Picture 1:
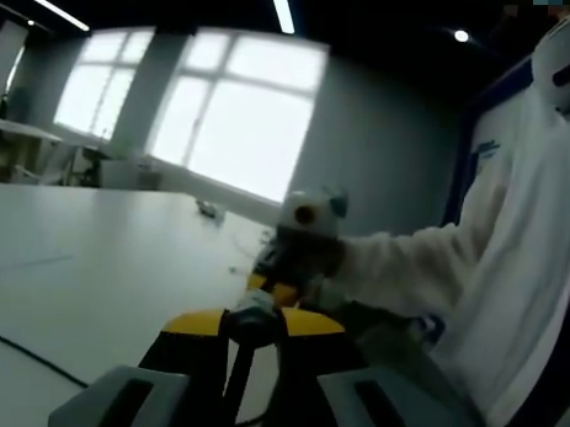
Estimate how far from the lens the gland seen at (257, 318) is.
approximately 0.10 metres

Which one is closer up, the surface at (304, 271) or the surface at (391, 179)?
the surface at (304, 271)

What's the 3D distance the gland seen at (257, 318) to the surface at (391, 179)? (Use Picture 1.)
approximately 2.50 metres

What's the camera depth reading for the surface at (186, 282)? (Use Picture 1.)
approximately 0.69 metres

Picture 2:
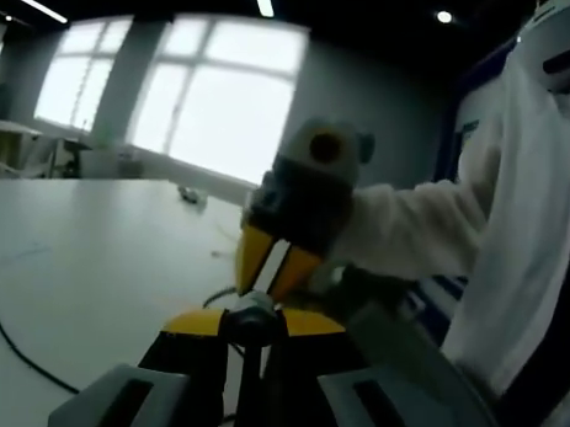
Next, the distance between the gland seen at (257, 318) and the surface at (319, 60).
approximately 2.67 metres

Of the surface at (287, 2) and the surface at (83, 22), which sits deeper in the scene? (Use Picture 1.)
the surface at (83, 22)

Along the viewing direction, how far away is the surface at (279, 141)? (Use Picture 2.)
approximately 2.43 metres

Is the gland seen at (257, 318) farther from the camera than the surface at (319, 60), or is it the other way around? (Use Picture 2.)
the surface at (319, 60)

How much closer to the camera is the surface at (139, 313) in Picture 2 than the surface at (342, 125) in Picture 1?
1.95 metres

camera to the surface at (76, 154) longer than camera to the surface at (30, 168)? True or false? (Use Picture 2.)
true

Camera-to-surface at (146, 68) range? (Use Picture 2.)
approximately 2.30 metres

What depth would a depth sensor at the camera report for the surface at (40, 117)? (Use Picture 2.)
approximately 2.43 metres

